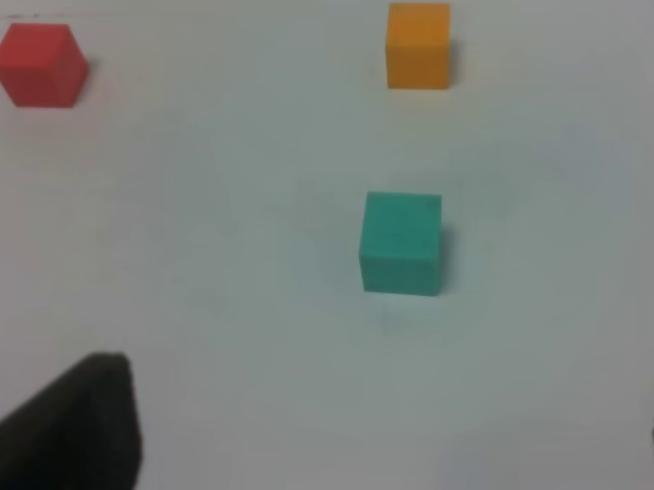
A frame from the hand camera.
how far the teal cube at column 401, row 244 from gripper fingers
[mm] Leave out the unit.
250
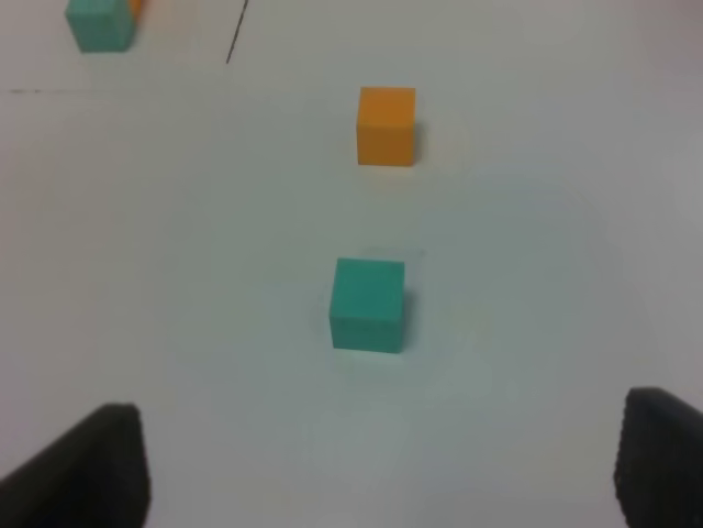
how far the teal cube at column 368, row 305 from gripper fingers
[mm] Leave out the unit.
250
